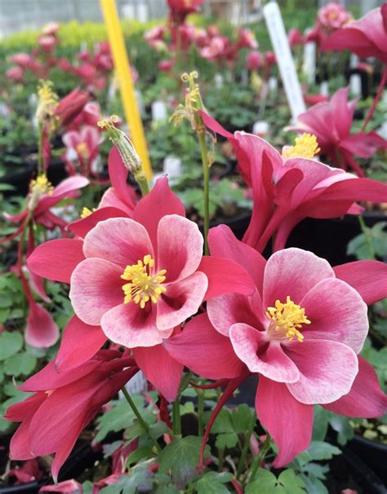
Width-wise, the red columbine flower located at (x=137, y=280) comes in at 8 centimetres.
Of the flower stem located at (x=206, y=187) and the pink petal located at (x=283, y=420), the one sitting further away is the flower stem.
